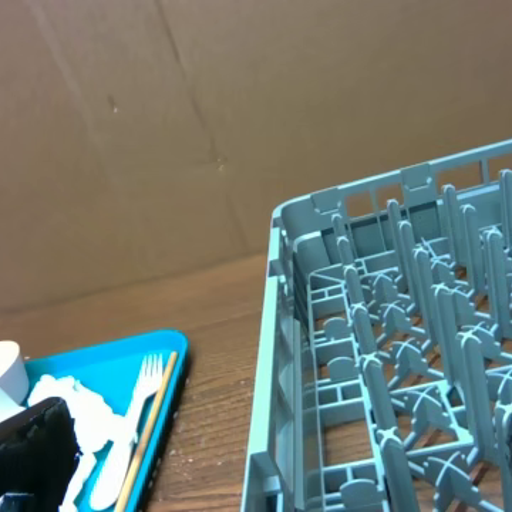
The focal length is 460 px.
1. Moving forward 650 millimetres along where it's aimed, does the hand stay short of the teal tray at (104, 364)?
No.
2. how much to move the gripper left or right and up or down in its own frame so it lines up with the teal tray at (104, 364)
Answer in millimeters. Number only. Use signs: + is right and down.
(-202, 239)
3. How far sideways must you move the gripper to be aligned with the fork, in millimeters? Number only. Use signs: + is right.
-134
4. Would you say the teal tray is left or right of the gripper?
left
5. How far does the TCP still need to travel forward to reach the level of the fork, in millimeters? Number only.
166
